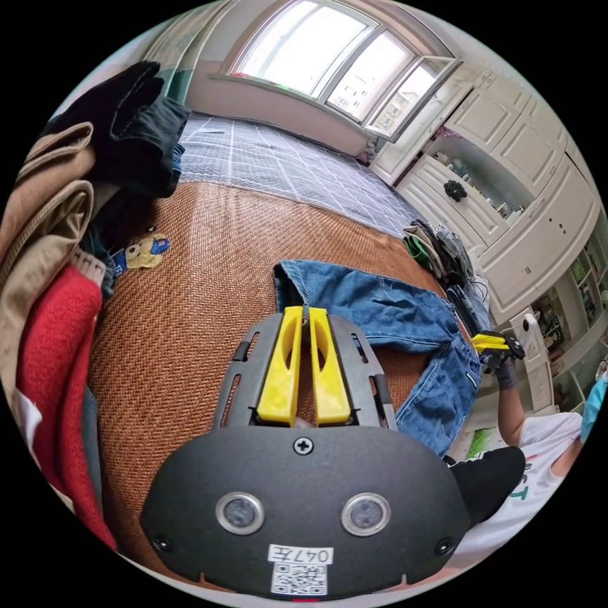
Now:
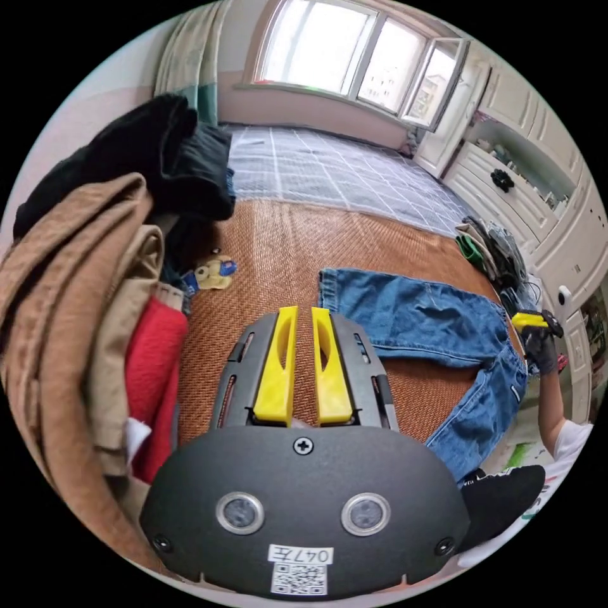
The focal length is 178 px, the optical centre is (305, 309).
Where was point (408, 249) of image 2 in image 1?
[356, 243]
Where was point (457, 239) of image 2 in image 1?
[405, 239]
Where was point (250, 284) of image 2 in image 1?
[182, 263]
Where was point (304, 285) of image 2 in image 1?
[244, 268]
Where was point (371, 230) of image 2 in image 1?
[319, 222]
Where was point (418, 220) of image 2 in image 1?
[368, 219]
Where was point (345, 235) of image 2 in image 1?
[292, 223]
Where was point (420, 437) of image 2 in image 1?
hidden
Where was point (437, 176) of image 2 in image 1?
[390, 184]
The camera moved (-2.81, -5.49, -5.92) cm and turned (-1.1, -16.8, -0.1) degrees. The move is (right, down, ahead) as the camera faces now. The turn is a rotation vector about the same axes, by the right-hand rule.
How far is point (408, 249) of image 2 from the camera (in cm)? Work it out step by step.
Match in image 1: (356, 243)
Lens distortion: too large to triangulate
Depth: about 91.6 cm
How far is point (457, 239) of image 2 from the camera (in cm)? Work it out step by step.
Match in image 1: (405, 239)
Lens distortion: too large to triangulate
Depth: about 119.9 cm
